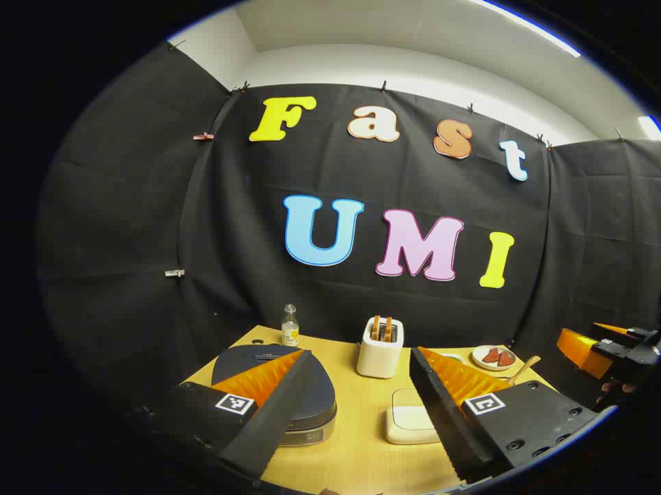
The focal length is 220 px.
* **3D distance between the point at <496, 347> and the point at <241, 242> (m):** 1.210
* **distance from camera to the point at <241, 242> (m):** 0.903
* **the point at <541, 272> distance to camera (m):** 0.697
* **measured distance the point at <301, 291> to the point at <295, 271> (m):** 0.098
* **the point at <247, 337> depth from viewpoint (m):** 0.775
